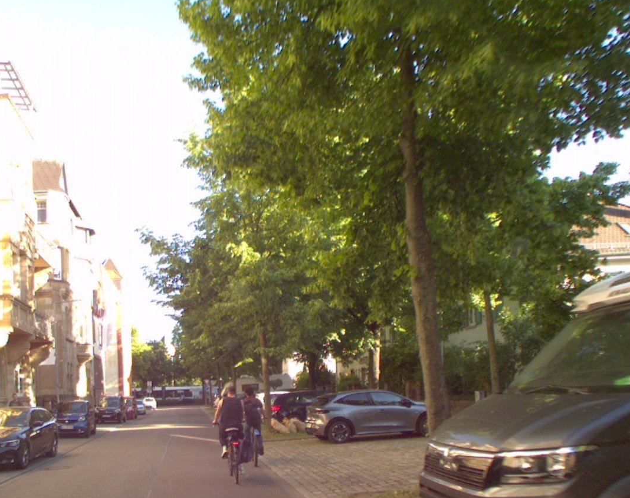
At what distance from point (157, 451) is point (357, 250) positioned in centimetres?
903

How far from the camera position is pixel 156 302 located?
18.5 metres

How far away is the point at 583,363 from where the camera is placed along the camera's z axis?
195 inches

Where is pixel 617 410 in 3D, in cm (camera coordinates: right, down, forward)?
(194, 108, 422)

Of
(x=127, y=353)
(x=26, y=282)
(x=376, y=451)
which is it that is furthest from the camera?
(x=127, y=353)

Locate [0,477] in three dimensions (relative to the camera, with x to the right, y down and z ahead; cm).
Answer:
(-671, 467, 1055)

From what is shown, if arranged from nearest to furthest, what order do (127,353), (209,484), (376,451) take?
(209,484), (376,451), (127,353)

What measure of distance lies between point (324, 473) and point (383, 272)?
3.78m

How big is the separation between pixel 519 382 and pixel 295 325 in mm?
11310

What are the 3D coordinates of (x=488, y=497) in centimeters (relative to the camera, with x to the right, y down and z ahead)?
(120, 172, 415)

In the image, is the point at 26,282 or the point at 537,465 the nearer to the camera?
the point at 537,465

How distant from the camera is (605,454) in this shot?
404 centimetres

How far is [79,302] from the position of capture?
124 ft

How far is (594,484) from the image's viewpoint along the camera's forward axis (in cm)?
399

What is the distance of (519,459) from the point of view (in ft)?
13.8

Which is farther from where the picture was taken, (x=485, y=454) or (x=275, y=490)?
(x=275, y=490)

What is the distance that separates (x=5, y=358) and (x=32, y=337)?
1412mm

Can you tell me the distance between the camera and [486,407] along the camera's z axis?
519 centimetres

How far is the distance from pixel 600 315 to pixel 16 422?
1270 cm

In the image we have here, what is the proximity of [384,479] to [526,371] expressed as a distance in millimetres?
4466

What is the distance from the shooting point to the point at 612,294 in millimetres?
5487

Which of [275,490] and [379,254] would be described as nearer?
[275,490]

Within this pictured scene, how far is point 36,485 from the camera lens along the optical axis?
9.38m
